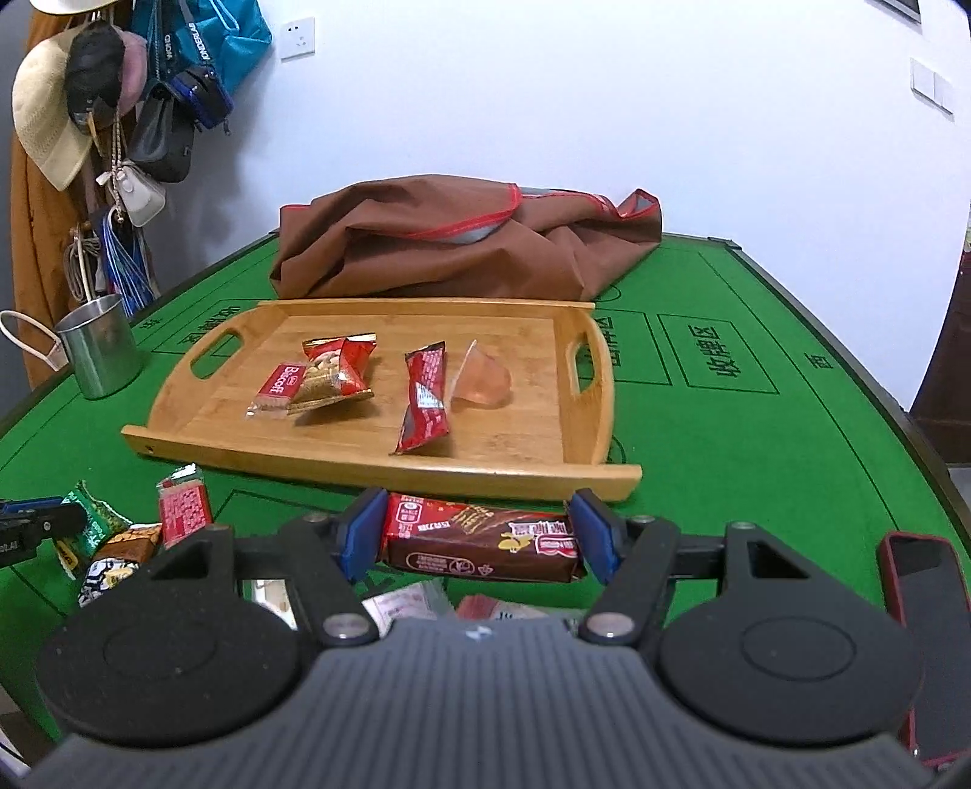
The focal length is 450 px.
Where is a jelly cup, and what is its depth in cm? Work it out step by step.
Position in the image: (482, 382)
Endpoints: (479, 406), (483, 351)
Size in pixels = √((483 − 479)² + (406 − 351)²) = 55 px
Physical size ≈ 3.9 cm
Distance from the camera = focal length × physical size ÷ size in pixels = 450 × 3.9 ÷ 55 = 31.9 cm
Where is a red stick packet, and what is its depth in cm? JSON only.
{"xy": [424, 400], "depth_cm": 30.2}
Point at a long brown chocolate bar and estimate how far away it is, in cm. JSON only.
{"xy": [479, 539], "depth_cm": 12.4}
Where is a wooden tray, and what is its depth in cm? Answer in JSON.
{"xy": [377, 467], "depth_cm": 25.5}
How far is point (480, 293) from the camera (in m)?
0.464
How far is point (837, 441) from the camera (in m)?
0.292
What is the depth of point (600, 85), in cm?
69.8
